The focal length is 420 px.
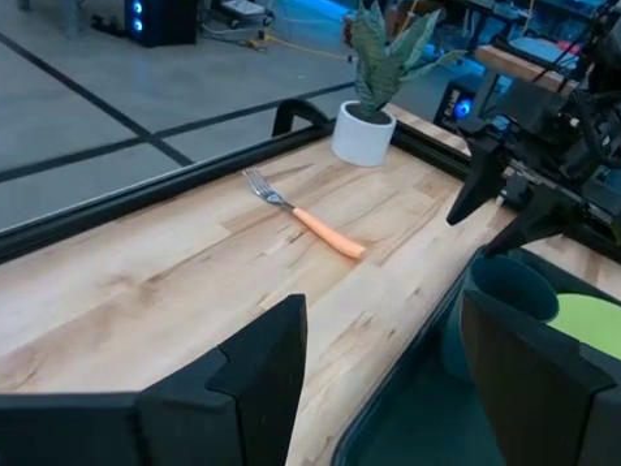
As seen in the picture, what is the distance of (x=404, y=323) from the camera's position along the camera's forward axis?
1.464 ft

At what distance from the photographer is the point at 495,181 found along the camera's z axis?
0.401m

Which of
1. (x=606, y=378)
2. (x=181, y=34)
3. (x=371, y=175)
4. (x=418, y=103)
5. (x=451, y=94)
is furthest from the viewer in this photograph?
(x=181, y=34)

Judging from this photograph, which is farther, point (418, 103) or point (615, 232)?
point (418, 103)

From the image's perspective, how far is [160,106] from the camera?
2612 mm

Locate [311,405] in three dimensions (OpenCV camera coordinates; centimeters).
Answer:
(0.2, 14.6, 35.5)

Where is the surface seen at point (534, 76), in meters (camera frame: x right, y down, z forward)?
(0.931, -0.653, 1.679)

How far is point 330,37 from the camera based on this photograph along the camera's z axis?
4519 millimetres

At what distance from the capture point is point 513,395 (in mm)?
76

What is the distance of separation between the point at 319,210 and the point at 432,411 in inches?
11.87

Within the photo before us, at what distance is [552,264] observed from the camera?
55.6 centimetres

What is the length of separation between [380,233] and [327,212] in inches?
3.08

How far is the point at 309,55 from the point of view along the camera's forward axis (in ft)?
13.141

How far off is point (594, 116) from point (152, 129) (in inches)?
93.22

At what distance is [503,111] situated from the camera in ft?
1.081

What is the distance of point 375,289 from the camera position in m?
0.478

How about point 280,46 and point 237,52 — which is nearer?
point 237,52

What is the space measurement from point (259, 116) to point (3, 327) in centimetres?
255.2

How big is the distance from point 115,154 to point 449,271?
1989 millimetres

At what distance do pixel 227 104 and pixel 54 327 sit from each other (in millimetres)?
2623

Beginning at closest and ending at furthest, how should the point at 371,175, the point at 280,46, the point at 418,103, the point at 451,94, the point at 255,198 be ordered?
the point at 255,198
the point at 371,175
the point at 451,94
the point at 418,103
the point at 280,46

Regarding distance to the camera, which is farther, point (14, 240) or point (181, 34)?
point (181, 34)

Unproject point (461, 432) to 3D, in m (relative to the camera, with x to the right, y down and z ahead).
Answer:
(0.131, 0.174, 0.353)
